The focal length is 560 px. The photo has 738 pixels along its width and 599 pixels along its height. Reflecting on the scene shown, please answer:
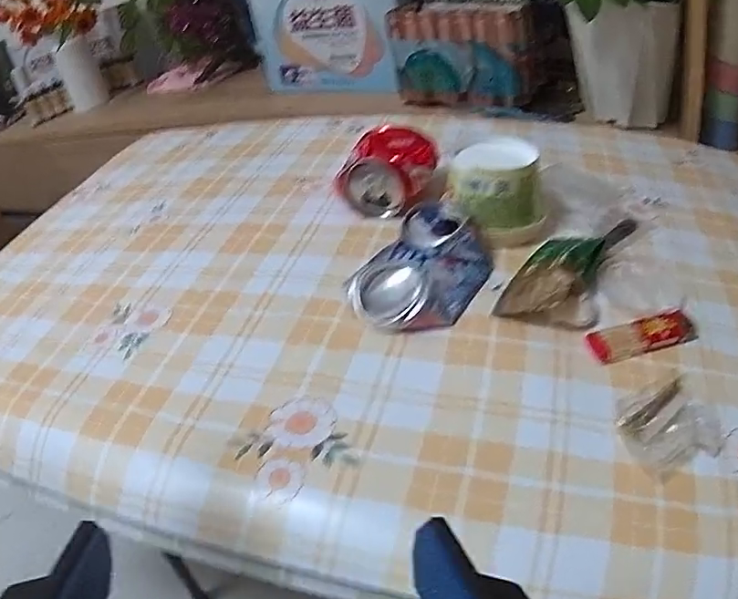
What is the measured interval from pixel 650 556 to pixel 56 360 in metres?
0.414

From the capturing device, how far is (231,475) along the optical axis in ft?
0.935

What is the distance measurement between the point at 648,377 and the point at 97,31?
58.08 inches

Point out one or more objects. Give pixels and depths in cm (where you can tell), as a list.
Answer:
- crushed blue can (423, 276): 37.1 cm
- red can (384, 165): 45.8 cm
- red packet (642, 337): 33.5 cm
- checked table (445, 444): 29.1 cm
- clear wrapper (660, 423)
- green sachet (549, 273): 36.2 cm

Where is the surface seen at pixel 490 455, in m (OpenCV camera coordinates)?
(0.065, 0.079, 0.282)

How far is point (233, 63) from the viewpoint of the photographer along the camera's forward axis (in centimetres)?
119.3

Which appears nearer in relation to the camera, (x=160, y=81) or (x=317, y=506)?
(x=317, y=506)

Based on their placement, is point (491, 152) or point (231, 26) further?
point (231, 26)

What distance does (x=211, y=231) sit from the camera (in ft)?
1.674

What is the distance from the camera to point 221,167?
25.19 inches

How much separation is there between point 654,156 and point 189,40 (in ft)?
3.323

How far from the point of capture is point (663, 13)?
0.597 m

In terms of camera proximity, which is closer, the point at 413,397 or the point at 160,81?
the point at 413,397

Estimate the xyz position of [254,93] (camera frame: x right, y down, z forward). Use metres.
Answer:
(-0.206, -0.406, 1.029)

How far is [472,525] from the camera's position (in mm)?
251

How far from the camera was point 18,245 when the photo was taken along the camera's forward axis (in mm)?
568

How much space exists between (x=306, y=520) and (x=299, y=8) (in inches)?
34.15

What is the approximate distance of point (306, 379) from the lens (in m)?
0.340
